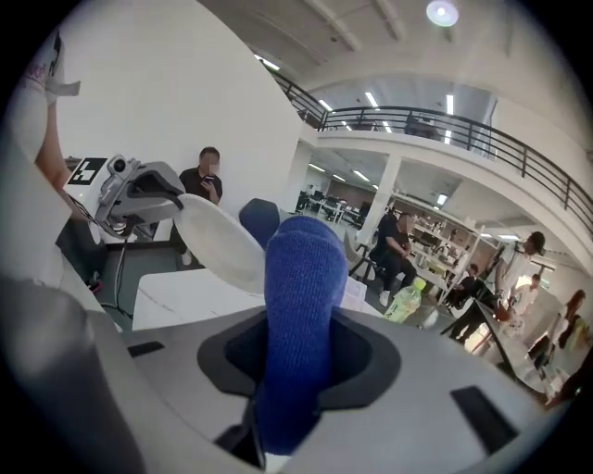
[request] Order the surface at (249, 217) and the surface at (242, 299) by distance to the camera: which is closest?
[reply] The surface at (242, 299).
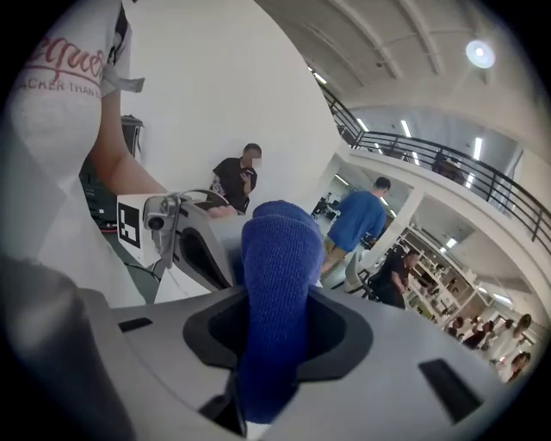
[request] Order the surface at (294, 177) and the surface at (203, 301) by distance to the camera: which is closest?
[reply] The surface at (203, 301).
